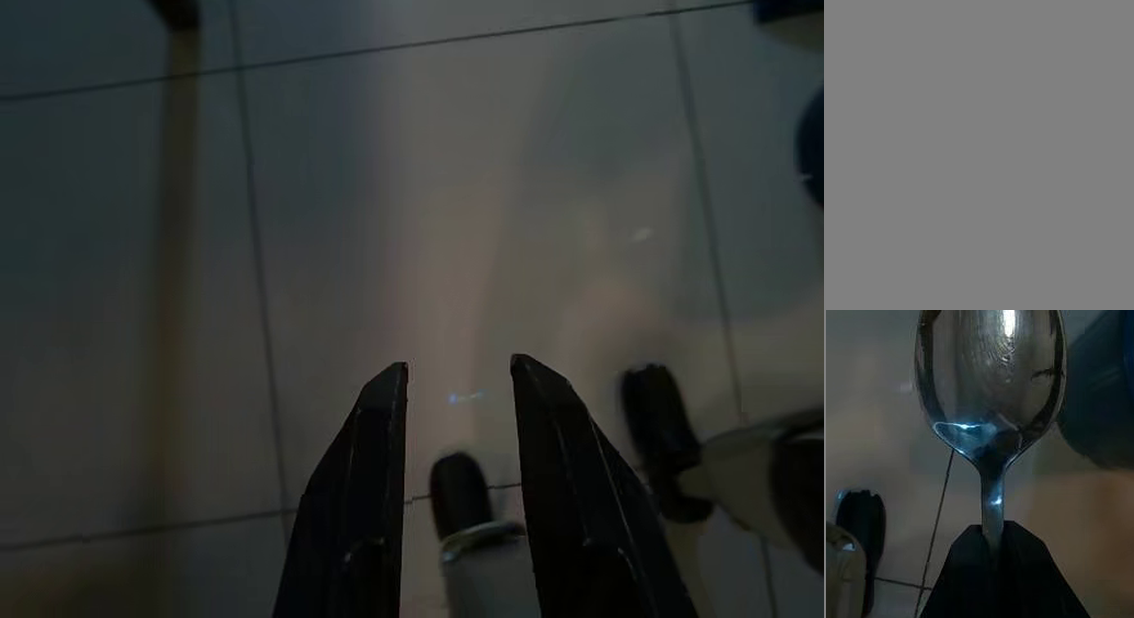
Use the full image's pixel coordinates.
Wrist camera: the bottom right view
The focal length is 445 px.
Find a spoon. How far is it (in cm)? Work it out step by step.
Pixel: (991, 337)
Edges: (917, 389), (1064, 389)
Size in pixels = 1064 - 917 = 147 px
Real size ~ 4.0 cm
Distance = focal length * real size / size in pixels = 445 * 4.0 / 147 = 12.1 cm
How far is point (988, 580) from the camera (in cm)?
8.0
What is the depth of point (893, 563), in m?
0.63
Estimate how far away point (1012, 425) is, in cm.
11.6
